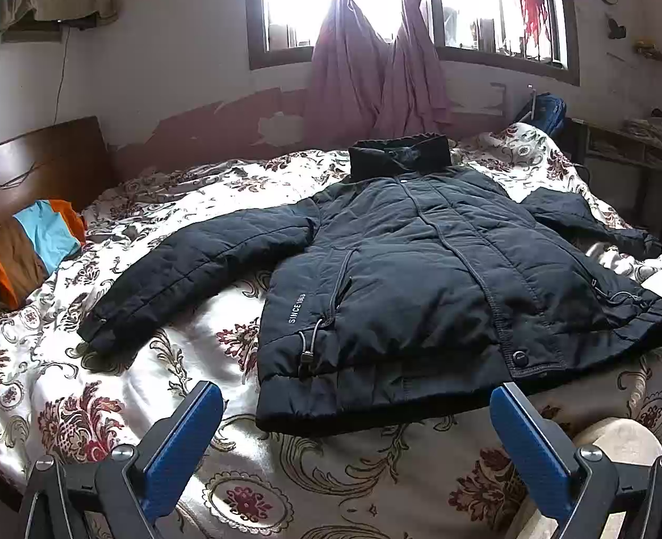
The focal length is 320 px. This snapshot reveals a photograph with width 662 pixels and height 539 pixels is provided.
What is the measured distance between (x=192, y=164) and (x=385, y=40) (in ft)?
3.616

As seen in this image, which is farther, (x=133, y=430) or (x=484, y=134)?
(x=484, y=134)

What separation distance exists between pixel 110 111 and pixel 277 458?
6.106 feet

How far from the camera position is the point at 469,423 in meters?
0.225

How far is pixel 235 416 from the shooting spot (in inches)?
10.53

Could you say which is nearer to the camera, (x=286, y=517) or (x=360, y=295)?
(x=286, y=517)

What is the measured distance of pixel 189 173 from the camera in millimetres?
1224

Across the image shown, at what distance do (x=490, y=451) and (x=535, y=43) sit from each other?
1.985m

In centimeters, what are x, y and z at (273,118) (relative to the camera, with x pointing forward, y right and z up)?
(138.8, -27.9, 70.6)

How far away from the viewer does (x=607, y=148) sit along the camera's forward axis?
3.462 feet

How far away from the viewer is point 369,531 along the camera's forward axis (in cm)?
18.1

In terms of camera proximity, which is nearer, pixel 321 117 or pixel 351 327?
pixel 351 327

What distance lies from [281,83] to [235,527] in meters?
1.564

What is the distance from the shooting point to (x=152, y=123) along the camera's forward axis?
1348 mm

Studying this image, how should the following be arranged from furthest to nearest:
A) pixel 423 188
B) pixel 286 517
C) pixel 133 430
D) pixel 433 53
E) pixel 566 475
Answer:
pixel 433 53 → pixel 423 188 → pixel 133 430 → pixel 286 517 → pixel 566 475

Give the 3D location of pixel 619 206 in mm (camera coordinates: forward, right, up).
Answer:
(1559, 2009, 493)

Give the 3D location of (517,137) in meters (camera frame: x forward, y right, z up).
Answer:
(1.157, 0.798, 0.592)

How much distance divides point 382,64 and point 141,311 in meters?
1.408

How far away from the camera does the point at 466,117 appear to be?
137.0 cm

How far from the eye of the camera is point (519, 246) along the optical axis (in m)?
0.347

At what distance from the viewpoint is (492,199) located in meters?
0.566

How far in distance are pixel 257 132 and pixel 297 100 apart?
9.41 inches

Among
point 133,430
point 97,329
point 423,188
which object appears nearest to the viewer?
point 133,430
